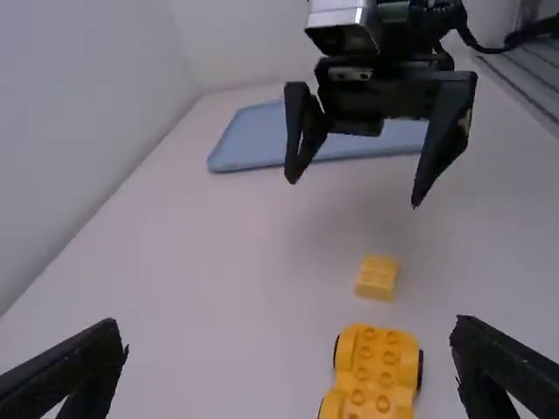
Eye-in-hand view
Q1. Fingertips to the loose block at (377, 276), what's the distance?
A1. 230 mm.

